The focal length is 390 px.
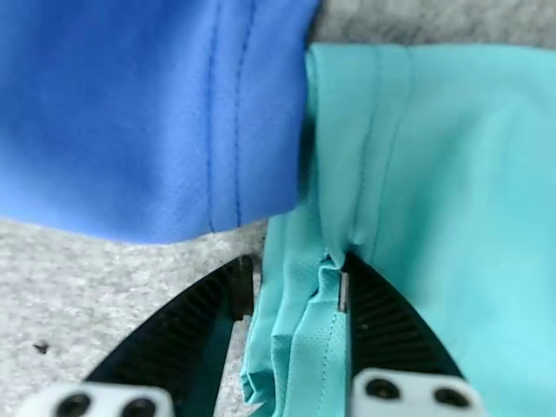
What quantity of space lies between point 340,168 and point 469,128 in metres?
0.030

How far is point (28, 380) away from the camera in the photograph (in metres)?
0.151

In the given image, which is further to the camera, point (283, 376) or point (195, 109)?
point (283, 376)

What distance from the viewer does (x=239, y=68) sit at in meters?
0.076

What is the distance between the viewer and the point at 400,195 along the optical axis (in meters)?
0.103

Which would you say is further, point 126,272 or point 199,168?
point 126,272

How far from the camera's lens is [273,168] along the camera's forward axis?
86 millimetres

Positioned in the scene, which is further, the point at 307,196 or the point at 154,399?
the point at 307,196

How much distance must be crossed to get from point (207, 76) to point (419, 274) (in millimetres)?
83

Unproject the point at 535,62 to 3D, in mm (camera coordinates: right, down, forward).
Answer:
(56, -29, 82)

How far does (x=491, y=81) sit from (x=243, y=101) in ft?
0.174

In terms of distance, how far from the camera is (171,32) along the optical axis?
0.075m

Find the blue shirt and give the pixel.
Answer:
(131, 114)

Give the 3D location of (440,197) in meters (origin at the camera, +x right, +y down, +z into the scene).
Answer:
(0.044, -0.001, 0.103)

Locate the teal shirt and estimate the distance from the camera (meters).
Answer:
(434, 174), 0.099 meters

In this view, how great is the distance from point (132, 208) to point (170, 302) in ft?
0.098

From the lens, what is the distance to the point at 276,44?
0.252 ft

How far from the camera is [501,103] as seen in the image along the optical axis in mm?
87

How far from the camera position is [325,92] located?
83 millimetres
